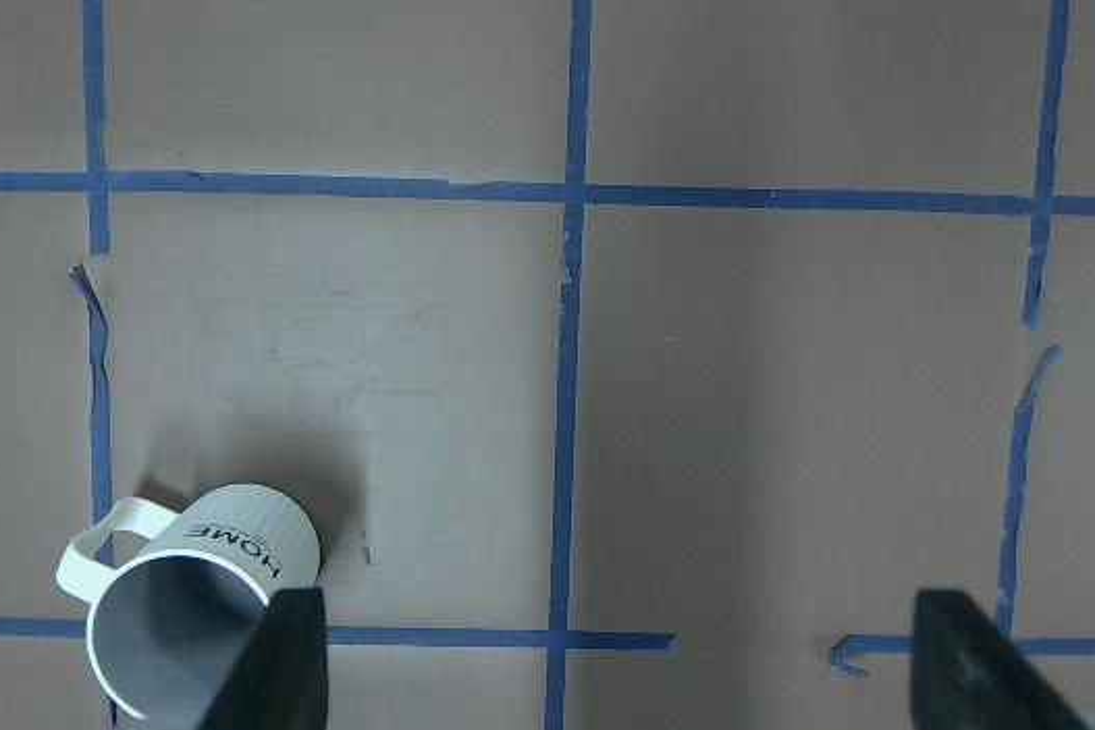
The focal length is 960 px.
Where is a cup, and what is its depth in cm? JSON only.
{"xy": [173, 616], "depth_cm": 47.2}
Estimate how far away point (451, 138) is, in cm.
48.6
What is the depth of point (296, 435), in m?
0.50
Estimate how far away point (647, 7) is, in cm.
47.9
